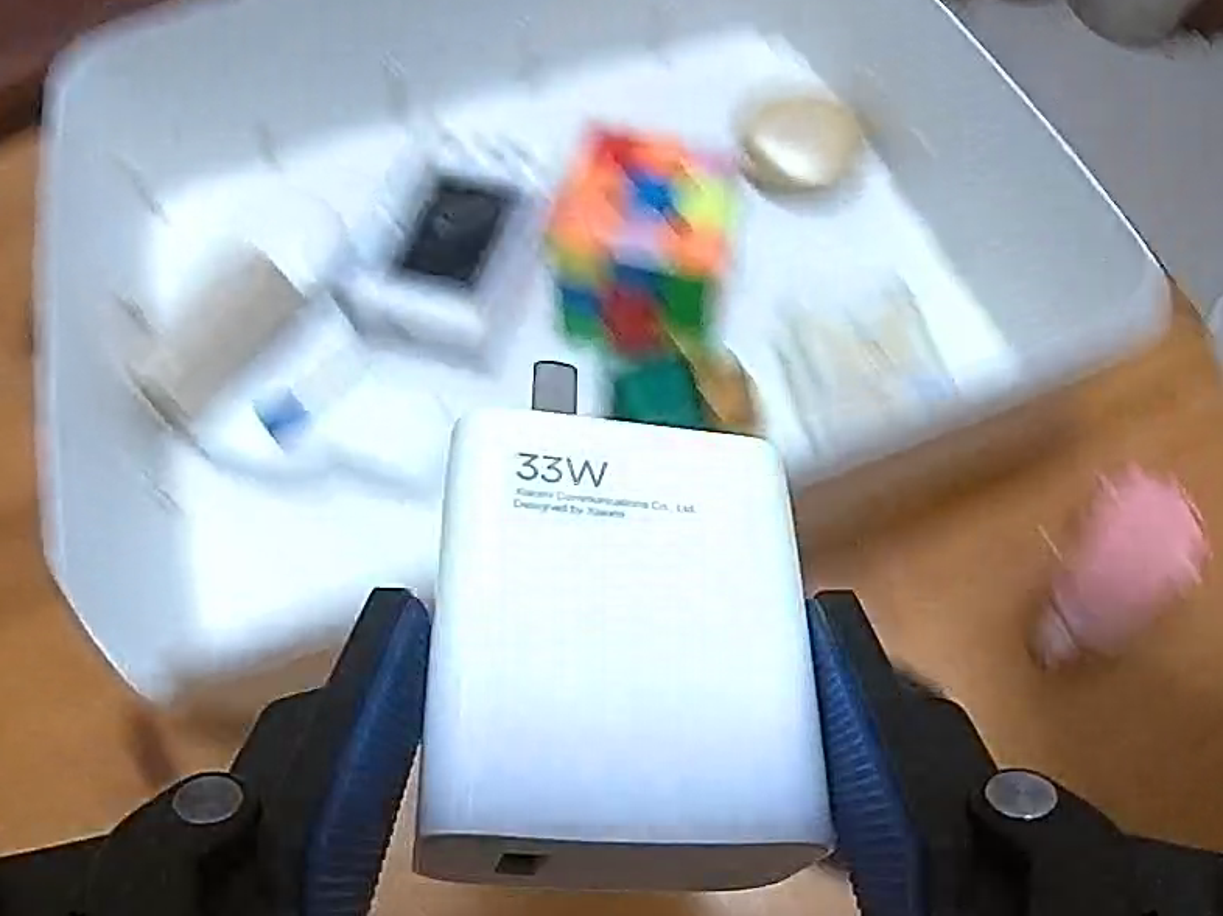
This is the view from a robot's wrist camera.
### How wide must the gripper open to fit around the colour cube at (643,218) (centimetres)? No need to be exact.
6 centimetres, roughly.

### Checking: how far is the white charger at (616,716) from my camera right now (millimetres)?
Around 99 millimetres.

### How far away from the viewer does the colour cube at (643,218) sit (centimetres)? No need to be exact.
It's about 29 centimetres away.

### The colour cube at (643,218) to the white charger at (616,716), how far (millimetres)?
Around 211 millimetres, point to point.

